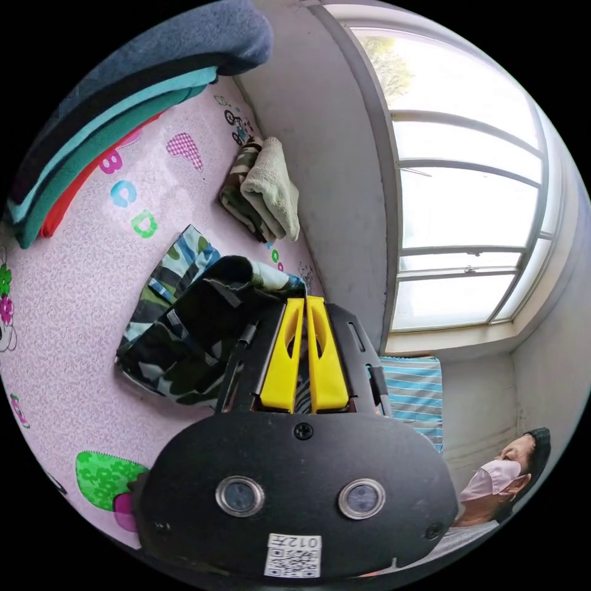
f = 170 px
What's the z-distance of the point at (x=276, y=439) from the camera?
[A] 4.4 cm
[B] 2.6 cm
A

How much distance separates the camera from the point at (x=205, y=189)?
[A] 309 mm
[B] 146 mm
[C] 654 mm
A

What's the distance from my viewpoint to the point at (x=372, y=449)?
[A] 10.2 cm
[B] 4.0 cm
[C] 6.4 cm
B

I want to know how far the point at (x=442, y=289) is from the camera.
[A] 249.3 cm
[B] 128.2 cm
B

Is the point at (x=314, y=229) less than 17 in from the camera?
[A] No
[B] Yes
A

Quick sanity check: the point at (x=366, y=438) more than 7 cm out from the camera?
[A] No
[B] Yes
A

